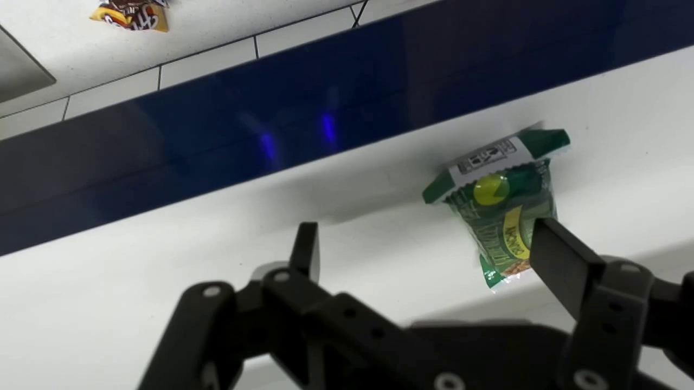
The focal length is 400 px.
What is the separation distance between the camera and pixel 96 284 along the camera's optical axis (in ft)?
0.603

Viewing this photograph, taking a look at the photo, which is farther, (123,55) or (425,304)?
(123,55)

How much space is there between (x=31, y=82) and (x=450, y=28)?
3.008 feet

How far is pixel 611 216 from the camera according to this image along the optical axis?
24.8 cm

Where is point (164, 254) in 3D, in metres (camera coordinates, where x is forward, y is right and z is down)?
(0.177, -0.083, 0.029)

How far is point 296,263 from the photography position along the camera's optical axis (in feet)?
0.400

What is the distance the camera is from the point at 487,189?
168 mm

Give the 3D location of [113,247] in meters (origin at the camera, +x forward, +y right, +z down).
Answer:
(0.165, -0.099, 0.024)

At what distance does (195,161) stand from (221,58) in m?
0.699

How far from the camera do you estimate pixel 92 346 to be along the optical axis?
0.782 feet

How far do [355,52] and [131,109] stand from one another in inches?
4.29

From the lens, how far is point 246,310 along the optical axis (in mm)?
106

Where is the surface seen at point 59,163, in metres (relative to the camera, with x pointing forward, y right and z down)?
(0.177, -0.130, -0.012)

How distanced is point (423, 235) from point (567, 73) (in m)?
0.102

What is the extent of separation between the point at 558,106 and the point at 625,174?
0.283 ft

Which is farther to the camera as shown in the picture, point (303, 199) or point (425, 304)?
point (425, 304)

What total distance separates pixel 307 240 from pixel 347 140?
0.042m

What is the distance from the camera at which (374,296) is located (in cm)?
26.4

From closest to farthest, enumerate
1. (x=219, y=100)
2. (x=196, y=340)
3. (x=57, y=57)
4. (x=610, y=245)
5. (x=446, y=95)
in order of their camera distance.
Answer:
(x=196, y=340)
(x=446, y=95)
(x=219, y=100)
(x=610, y=245)
(x=57, y=57)

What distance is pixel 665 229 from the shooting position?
0.282 m

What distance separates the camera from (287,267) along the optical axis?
4.65 inches

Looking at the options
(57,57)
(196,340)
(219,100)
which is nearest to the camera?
(196,340)

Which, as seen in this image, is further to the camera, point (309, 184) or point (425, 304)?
point (425, 304)
